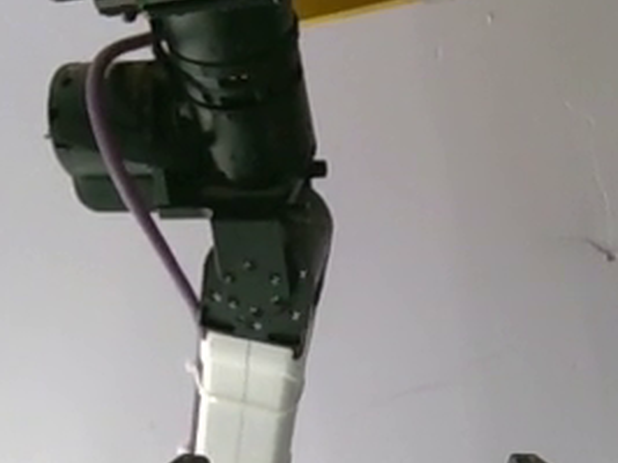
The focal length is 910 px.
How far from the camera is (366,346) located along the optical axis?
0.96m

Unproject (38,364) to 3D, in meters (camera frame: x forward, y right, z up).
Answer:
(1.072, -0.315, -0.157)

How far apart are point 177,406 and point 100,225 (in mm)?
220

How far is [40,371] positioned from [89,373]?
0.06 m

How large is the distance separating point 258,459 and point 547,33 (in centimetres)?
58.3

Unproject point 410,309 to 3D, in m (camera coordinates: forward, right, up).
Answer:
(0.952, 0.108, -0.083)

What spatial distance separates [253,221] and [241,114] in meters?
0.05

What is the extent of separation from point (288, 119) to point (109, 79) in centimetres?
8.6

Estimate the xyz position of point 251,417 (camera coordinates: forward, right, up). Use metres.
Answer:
(0.494, -0.032, -0.102)

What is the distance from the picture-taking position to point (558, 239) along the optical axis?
90.7 cm

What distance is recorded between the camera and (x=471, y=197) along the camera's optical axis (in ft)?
3.06

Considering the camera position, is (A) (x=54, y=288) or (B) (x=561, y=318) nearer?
(B) (x=561, y=318)

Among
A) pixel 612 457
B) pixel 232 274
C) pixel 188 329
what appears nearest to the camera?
pixel 232 274

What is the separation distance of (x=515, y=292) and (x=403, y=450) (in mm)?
207

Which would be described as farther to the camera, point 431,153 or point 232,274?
point 431,153

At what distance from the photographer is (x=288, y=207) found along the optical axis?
0.45 m

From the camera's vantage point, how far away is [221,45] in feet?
1.29

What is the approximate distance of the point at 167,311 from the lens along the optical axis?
102.7 centimetres

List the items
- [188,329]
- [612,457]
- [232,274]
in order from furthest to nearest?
1. [188,329]
2. [612,457]
3. [232,274]

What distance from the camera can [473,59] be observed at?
0.93 meters

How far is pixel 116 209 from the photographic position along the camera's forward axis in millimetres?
466

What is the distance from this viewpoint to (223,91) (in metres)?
0.41
